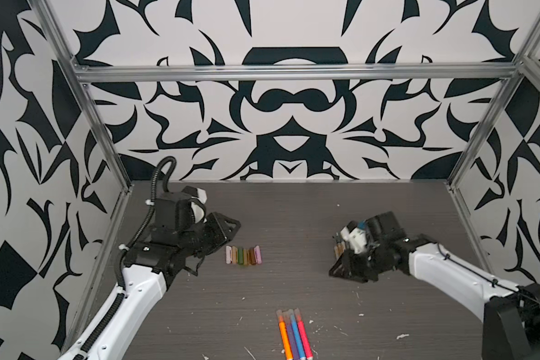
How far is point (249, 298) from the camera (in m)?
0.955
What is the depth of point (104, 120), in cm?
108.6
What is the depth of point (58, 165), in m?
0.910
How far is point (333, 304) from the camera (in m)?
0.943
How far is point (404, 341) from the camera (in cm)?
88.1
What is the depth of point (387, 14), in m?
0.858
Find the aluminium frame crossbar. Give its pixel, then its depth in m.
(189, 71), 0.958 m
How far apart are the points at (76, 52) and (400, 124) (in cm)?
95.5
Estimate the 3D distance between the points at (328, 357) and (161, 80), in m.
0.875
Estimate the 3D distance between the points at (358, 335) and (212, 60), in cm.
82.3
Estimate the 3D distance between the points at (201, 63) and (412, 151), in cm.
73.9
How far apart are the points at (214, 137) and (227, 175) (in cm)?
16.4
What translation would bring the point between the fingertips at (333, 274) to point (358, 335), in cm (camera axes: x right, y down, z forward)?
6.6, 15.8, 0.2
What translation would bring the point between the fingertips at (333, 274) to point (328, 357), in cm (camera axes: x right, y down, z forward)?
-1.6, 19.9, -3.6
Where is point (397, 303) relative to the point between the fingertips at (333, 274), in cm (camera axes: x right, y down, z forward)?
18.3, 8.9, 5.0
